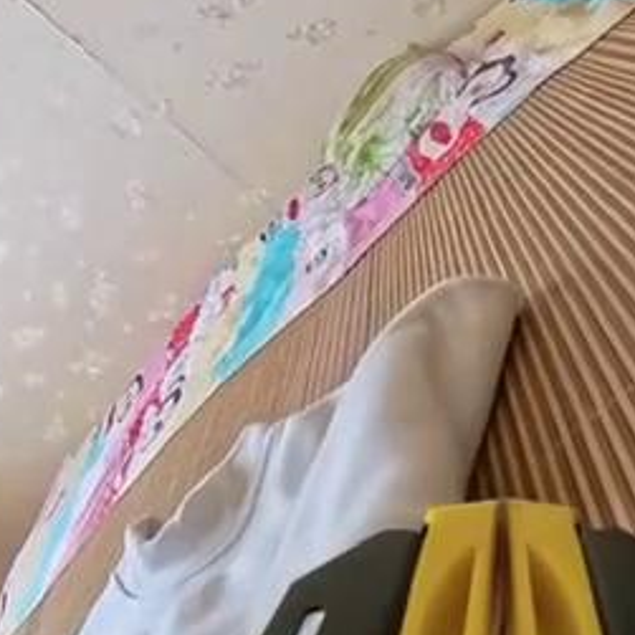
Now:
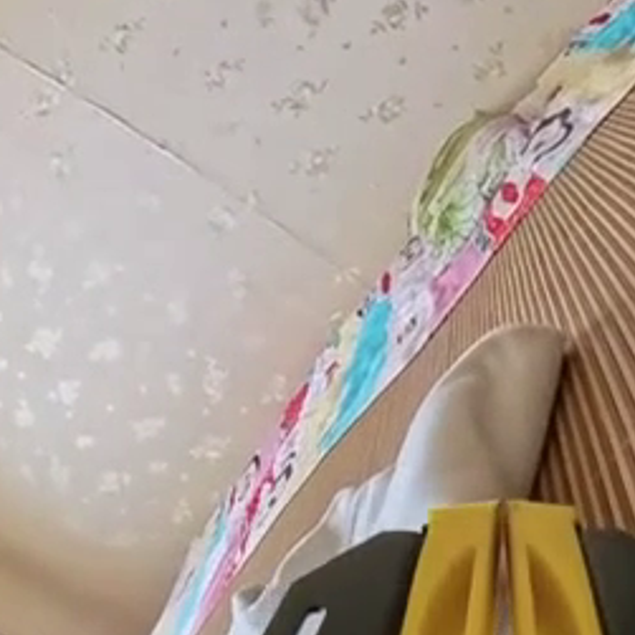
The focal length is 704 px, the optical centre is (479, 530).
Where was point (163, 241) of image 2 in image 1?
[64, 142]
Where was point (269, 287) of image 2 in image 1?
[170, 200]
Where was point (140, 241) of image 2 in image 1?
[40, 139]
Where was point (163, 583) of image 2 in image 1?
[30, 501]
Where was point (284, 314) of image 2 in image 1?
[182, 231]
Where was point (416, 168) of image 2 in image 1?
[338, 94]
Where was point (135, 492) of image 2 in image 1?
[8, 404]
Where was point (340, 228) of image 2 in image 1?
[251, 147]
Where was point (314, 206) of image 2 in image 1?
[228, 121]
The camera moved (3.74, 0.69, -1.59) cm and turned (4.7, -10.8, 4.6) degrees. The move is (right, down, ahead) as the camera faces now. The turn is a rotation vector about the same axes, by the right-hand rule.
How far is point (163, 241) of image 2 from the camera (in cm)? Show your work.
Same point in image 1: (64, 142)
Lens distortion: too large to triangulate
Estimated depth ≈ 167.7 cm
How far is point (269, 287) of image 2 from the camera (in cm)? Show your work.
Same point in image 1: (170, 200)
Lens distortion: too large to triangulate
Estimated depth ≈ 176.4 cm
